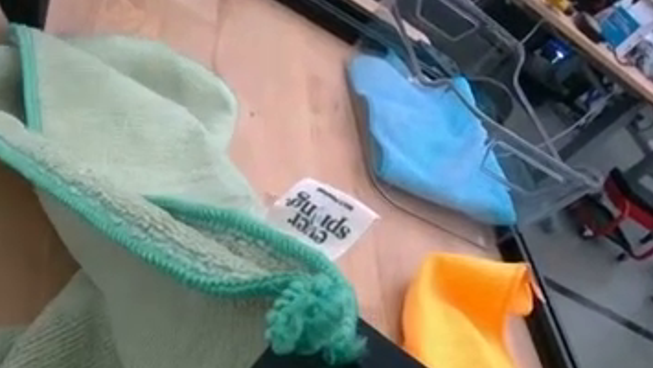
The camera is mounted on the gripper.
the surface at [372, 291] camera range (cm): 40.0
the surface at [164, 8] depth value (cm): 48.6
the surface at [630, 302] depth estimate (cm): 311.7
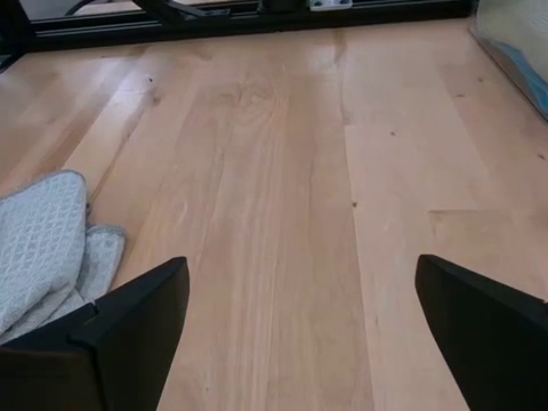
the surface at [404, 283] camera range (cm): 19.7
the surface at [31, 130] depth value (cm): 35.1
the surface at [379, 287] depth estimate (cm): 19.7
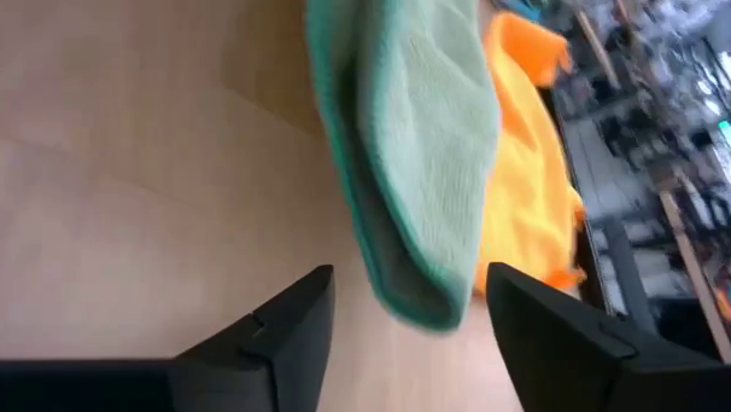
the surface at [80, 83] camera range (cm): 10.3
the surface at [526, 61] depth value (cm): 36.2
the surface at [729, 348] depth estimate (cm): 185.5
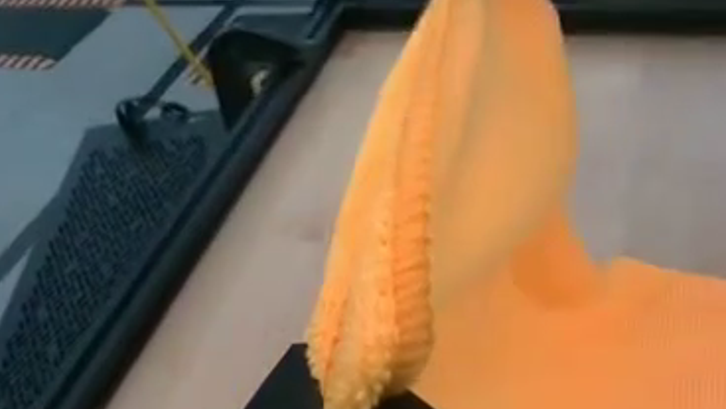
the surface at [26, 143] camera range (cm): 205.3
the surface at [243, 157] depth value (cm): 38.2
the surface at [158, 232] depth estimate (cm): 33.5
